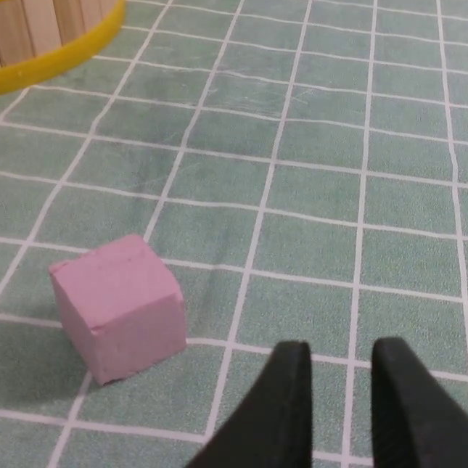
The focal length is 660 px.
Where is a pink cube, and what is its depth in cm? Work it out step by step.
Pixel: (117, 305)
Opposite edges: (97, 248), (147, 368)
Apparent size = √((147 - 97)² + (368 - 248)²) = 130 px
Real size ≈ 4.9 cm
Distance = focal length × real size / apparent size = 660 × 4.9 / 130 = 24.9 cm
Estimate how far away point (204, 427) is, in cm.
23.6
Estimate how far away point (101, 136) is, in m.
0.355
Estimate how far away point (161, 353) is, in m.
0.250
